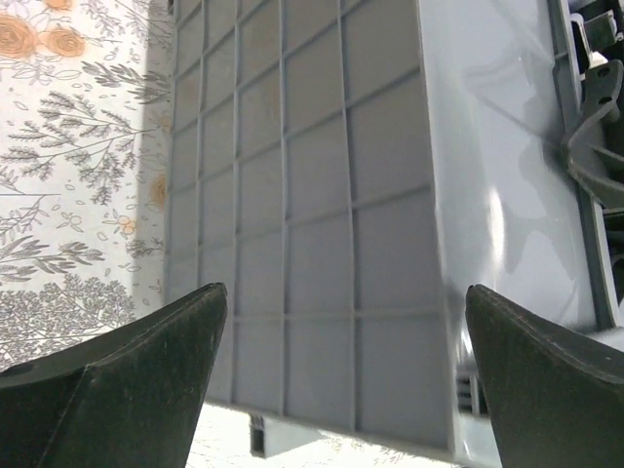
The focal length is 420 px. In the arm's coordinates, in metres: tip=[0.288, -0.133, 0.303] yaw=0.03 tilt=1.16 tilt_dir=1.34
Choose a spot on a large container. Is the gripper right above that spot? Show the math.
Large container: pixel (372, 190)
Going straight down, the gripper lands at: (254, 304)
Gap right in the image ≈ 0.022 m
Gap up in the image ≈ 0.046 m
Image right, in the arm's axes = (cos(yaw), sin(yaw)) = (cos(0.03), sin(0.03)) = (1.000, 0.030)
Image up, in the arm's axes = (-sin(yaw), cos(yaw)) = (-0.030, 1.000)
Move = gap right × image right + gap up × image up = 0.022 × (1.000, 0.030) + 0.046 × (-0.030, 1.000) = (0.021, 0.047) m
Target = tip + move = (0.288, -0.133) + (0.021, 0.047) = (0.309, -0.086) m
Distance to move = √(0.021² + 0.047²) = 0.051 m
Lined up (within 0.02 m)? 0.051 ≥ 0.02, so no
